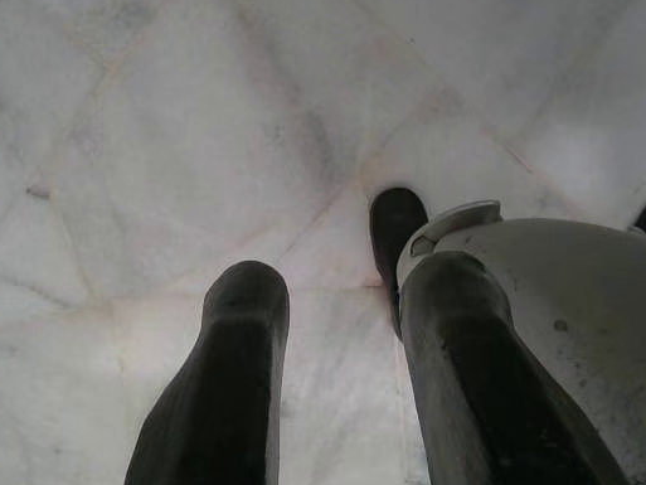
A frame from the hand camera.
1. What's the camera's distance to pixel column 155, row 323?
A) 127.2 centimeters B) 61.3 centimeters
B
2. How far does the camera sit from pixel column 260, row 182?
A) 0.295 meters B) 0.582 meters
B
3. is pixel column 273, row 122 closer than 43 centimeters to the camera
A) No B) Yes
A
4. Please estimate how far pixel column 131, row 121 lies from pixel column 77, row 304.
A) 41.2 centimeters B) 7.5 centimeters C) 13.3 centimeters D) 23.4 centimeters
D
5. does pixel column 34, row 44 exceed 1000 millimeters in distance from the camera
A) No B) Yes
A
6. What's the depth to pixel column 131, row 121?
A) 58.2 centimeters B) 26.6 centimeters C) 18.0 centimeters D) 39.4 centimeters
A
